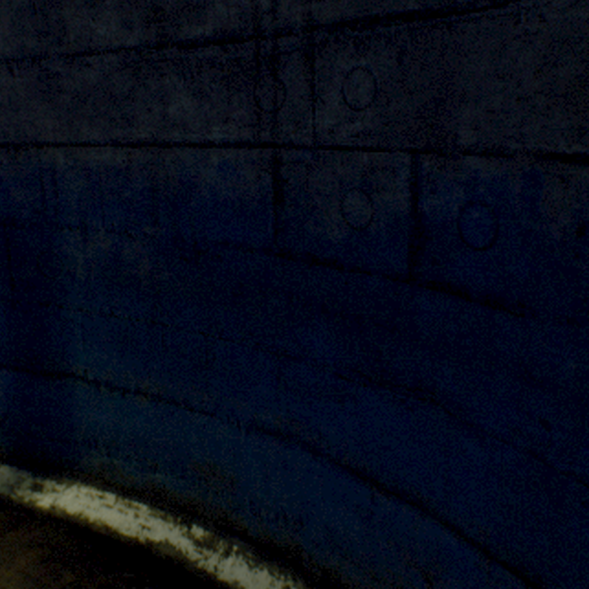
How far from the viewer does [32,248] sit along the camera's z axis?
2404mm

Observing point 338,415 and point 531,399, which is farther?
point 338,415

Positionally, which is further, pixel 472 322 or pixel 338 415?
pixel 338 415

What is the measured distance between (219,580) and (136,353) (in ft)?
2.85

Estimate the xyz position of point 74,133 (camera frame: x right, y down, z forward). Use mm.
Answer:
(-851, -627, 2157)

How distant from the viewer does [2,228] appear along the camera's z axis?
2.42m

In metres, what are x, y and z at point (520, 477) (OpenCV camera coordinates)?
(0.51, 0.40, 1.44)

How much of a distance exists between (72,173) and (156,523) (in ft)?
4.69

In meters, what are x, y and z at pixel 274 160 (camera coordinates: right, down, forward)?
(-0.07, -0.42, 1.77)

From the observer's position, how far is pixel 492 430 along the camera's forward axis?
4.84ft

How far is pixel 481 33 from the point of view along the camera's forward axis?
124cm

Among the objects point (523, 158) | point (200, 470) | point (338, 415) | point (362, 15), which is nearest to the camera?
point (523, 158)

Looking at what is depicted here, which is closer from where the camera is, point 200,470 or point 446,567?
point 446,567

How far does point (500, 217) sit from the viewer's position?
1.32m

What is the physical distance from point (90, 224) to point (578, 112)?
1.76 m

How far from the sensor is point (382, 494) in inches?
71.7

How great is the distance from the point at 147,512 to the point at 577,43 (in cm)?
226

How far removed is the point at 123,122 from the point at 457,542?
1683 millimetres

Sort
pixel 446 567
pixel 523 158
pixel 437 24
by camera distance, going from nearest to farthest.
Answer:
pixel 523 158
pixel 437 24
pixel 446 567

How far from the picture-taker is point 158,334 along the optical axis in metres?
2.26

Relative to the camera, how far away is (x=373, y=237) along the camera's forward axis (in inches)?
63.3

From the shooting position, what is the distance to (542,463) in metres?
1.39

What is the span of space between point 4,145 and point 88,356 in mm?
936
